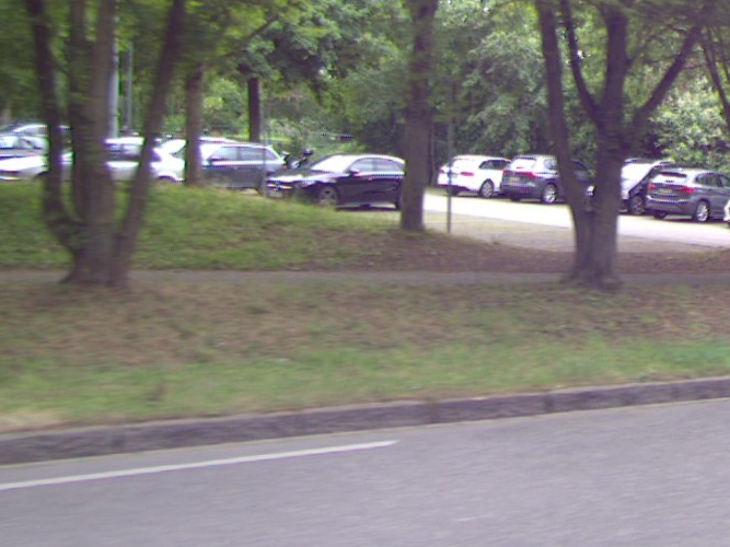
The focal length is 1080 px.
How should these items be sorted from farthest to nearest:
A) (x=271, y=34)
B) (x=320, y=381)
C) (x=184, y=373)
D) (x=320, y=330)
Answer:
(x=271, y=34)
(x=320, y=330)
(x=184, y=373)
(x=320, y=381)

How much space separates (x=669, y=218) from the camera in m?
29.8

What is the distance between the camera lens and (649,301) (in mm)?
12073

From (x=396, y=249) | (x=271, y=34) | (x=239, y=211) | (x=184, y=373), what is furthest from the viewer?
(x=271, y=34)

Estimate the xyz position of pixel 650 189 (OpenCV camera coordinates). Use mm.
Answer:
(8570, -2390, 31774)

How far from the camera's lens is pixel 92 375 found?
29.5 feet

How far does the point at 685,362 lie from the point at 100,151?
585 centimetres

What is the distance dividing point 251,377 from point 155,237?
375 inches

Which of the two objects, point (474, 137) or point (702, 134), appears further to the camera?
point (474, 137)

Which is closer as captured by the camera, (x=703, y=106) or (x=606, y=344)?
(x=606, y=344)

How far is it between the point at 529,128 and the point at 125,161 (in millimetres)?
34934

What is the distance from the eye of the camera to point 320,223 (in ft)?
63.7

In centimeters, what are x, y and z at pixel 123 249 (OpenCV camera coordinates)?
(-228, -25, 1153)

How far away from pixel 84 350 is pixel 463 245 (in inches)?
401

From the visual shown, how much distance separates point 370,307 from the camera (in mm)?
11373

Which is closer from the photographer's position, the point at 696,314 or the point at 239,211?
the point at 696,314

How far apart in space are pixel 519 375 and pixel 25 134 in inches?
226

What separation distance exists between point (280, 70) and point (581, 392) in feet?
157

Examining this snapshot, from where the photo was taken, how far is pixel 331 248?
1800 cm

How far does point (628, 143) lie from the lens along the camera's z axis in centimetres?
1286

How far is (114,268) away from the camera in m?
11.4

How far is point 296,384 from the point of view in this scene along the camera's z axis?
8.40m

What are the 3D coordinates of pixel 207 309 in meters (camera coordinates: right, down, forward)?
(-1.42, 0.31, 10.99)
